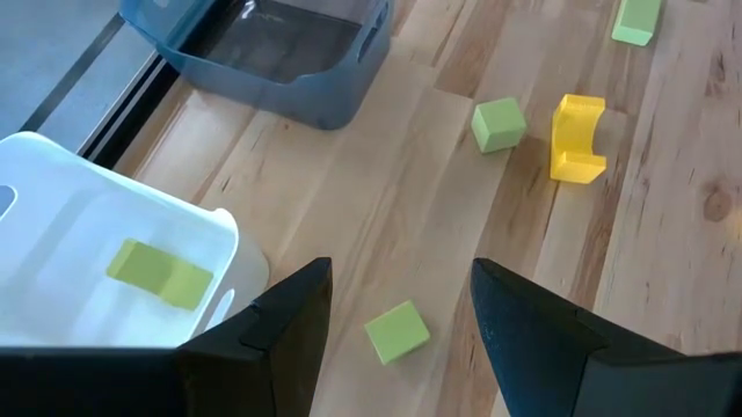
lens-to-green block at (161, 275) distance (metres)	0.277
sideways offset of the green block at (161, 275) from fingertips (metres; count left as positive)	0.168
end effector tip to the green cube at (395, 331) distance (metres)	0.155
